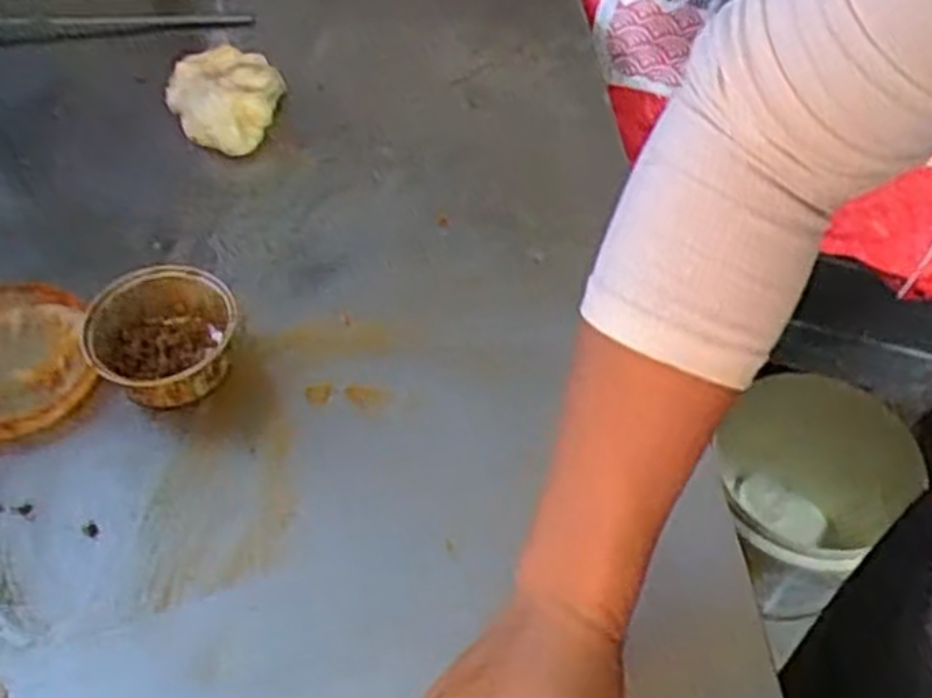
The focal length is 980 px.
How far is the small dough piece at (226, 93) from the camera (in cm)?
70.2
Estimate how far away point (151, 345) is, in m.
0.53
